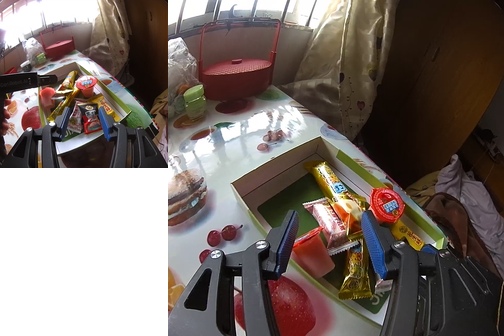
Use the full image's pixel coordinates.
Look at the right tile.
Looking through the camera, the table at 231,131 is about 24 centimetres away.
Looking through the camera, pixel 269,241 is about 8 centimetres away.
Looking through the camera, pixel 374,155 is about 104 centimetres away.
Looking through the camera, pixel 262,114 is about 29 centimetres away.
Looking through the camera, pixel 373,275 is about 14 centimetres away.
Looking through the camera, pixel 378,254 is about 8 centimetres away.
